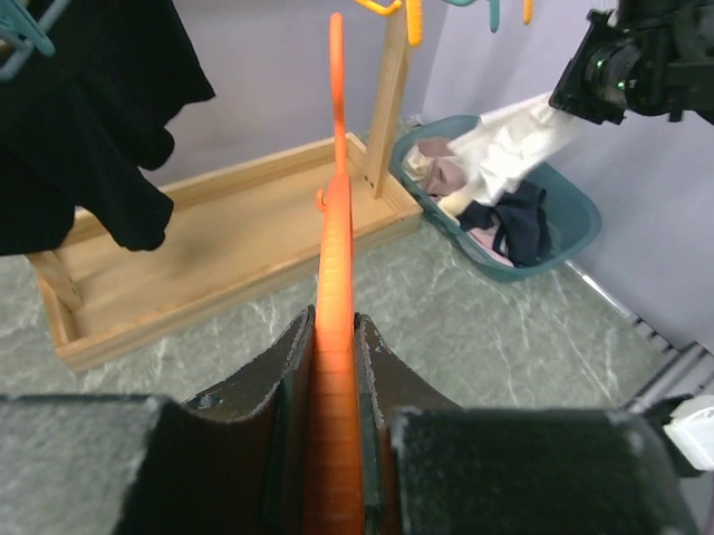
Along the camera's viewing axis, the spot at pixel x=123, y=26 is forty-three centimetres out.
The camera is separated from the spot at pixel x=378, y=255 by seventy-four centimetres.
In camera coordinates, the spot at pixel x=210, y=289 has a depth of sixty-one centimetres.
